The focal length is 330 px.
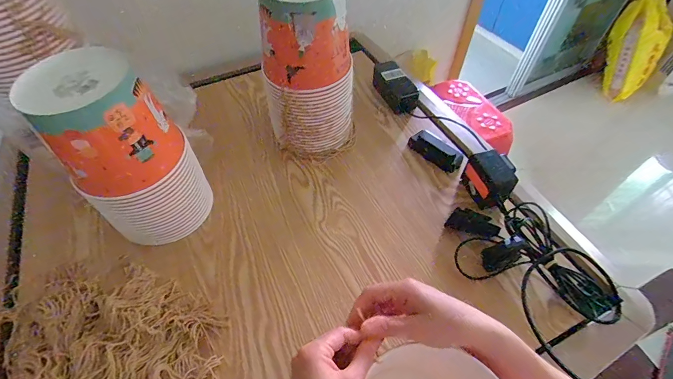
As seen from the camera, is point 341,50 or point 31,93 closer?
point 31,93

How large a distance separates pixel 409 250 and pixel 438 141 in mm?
240

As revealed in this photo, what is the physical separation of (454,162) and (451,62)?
97.8 centimetres

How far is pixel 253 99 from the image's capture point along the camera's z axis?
77.7cm

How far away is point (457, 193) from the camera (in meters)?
0.61

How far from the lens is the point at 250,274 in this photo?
0.52 metres

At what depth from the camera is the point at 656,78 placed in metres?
1.84

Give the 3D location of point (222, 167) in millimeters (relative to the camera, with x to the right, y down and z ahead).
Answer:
(-224, -42, 649)

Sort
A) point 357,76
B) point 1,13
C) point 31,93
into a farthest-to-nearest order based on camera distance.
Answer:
point 357,76 → point 1,13 → point 31,93

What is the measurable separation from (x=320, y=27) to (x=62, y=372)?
1.814 feet

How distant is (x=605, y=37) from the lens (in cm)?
200.0

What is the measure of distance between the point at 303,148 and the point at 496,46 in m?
2.45

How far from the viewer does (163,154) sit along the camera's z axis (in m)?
0.45

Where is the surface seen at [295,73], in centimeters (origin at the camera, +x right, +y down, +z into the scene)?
(-6.5, -18.5, 53.4)

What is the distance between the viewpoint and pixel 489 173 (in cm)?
57.2

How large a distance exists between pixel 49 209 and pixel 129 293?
27.5 cm

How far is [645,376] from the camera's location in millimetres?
731

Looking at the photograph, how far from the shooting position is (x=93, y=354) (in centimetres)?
38.9

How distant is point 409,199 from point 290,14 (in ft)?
1.16

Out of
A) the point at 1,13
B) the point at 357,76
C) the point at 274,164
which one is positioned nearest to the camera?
the point at 1,13

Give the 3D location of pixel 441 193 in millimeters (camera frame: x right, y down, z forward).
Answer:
(193, 8, 614)

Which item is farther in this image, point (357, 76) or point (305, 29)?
point (357, 76)

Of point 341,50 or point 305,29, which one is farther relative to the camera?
point 341,50
